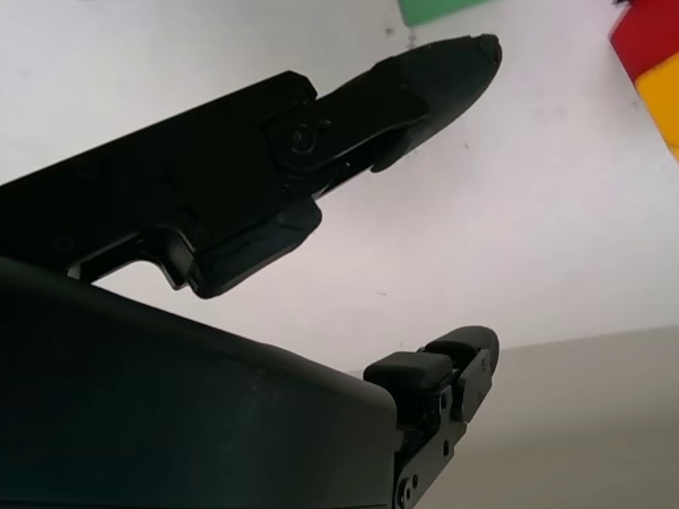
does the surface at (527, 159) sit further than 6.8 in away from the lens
yep
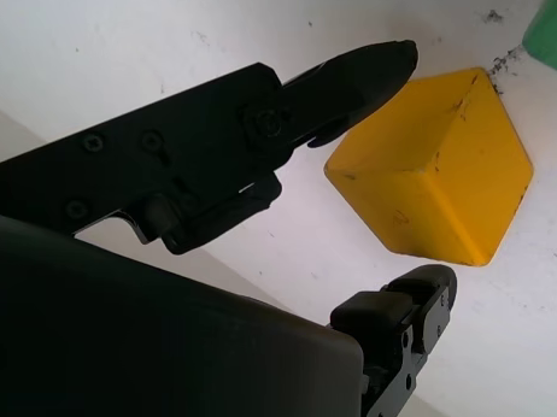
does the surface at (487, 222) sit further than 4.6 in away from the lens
yep
